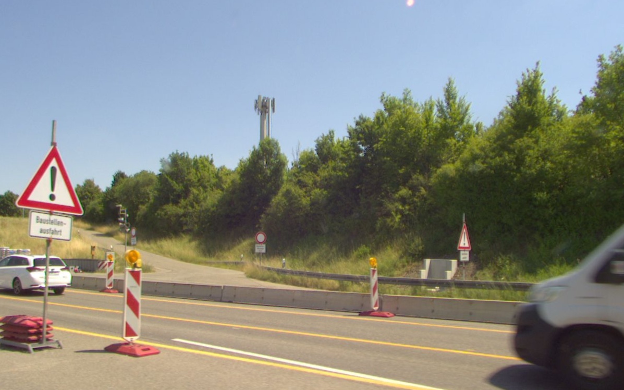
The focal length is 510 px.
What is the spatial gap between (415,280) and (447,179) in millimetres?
9418

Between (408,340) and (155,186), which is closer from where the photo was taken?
(408,340)

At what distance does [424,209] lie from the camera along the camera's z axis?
31.1 meters

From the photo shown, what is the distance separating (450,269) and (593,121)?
8.98 metres

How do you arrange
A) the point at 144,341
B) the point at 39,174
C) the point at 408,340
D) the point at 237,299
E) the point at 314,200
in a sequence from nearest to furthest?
1. the point at 39,174
2. the point at 144,341
3. the point at 408,340
4. the point at 237,299
5. the point at 314,200

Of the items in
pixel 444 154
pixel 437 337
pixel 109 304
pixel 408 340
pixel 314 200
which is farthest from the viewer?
pixel 314 200

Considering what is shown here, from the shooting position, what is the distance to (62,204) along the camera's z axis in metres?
8.07

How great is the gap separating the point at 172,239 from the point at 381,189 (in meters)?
34.0

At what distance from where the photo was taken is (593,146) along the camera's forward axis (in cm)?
2344

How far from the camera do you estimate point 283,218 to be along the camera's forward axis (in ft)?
162

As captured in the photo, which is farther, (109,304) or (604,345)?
(109,304)

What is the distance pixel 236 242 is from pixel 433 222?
27981mm

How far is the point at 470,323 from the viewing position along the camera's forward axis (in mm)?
12816

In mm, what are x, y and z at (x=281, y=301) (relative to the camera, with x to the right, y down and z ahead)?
(-978, 3290, 16173)

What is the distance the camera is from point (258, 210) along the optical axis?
54005 millimetres

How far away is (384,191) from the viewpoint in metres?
38.2

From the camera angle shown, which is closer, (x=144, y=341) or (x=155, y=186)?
(x=144, y=341)

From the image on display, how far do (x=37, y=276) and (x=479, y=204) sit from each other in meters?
20.9

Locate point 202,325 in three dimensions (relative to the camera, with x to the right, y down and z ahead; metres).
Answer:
(-2.45, 2.80, 11.13)

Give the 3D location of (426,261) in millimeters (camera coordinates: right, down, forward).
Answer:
(5668, 3188, 25636)

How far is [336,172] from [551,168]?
20020mm

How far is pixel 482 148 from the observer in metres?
28.5

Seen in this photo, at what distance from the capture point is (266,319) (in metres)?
12.6
